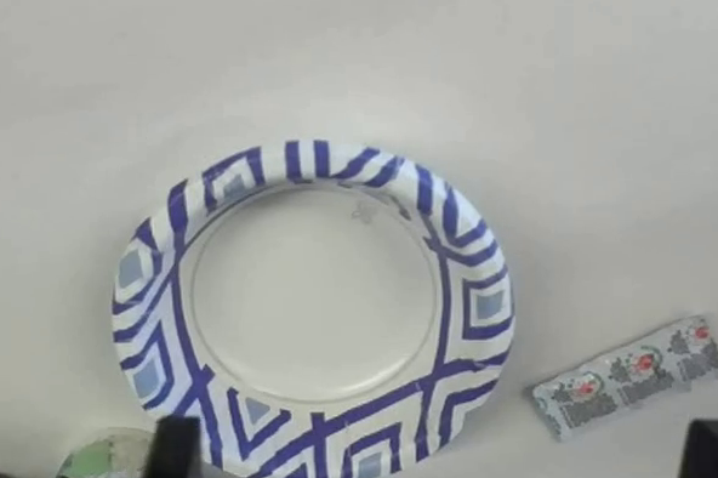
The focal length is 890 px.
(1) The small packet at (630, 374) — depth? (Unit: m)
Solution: 0.370 m
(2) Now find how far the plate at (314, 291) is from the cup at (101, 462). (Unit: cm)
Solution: 11.6 cm
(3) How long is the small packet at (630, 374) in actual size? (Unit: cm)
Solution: 7.6 cm
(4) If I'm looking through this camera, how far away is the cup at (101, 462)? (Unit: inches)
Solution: 14.9 in
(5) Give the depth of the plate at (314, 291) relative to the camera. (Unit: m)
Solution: 0.357 m
